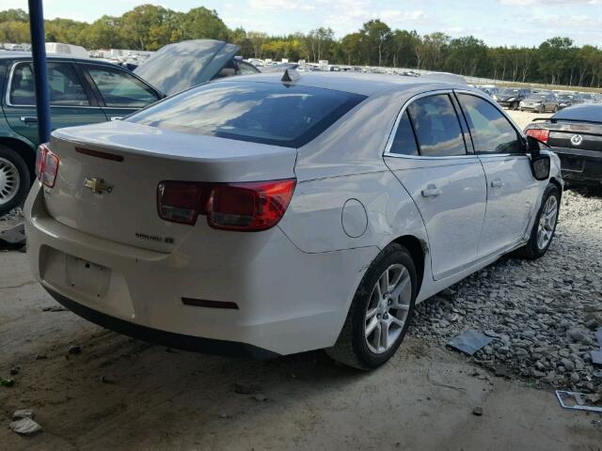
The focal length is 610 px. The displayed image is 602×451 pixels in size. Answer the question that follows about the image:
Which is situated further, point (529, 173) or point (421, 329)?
point (529, 173)

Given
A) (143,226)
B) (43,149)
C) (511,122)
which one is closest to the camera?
(143,226)

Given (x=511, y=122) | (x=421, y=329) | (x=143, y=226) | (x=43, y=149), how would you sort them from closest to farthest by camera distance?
(x=143, y=226), (x=43, y=149), (x=421, y=329), (x=511, y=122)

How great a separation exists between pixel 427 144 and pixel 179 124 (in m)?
1.52

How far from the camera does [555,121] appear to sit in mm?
9430

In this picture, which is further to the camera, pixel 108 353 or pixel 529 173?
pixel 529 173

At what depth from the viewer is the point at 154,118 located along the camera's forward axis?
3.64m

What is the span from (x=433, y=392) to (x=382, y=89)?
1.76m

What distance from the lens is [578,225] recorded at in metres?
7.47

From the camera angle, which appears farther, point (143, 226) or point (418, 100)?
point (418, 100)

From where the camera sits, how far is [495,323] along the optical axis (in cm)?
432

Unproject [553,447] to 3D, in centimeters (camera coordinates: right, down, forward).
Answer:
(120, 106, 290)

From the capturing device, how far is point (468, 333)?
13.5ft

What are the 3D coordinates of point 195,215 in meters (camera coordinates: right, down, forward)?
(-0.45, -0.04, 2.60)

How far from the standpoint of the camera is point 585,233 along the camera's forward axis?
7004 millimetres

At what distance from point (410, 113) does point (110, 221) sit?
190 cm

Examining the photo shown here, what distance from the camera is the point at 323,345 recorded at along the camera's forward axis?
3037 millimetres

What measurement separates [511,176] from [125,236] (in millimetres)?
3139

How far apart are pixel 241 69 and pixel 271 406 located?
30.2 ft

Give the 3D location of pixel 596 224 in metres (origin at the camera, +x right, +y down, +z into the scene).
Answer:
(3.66, -0.02, 7.55)

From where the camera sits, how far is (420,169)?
361 cm

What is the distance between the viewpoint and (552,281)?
17.2 ft

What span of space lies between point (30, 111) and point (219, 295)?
5.03 meters
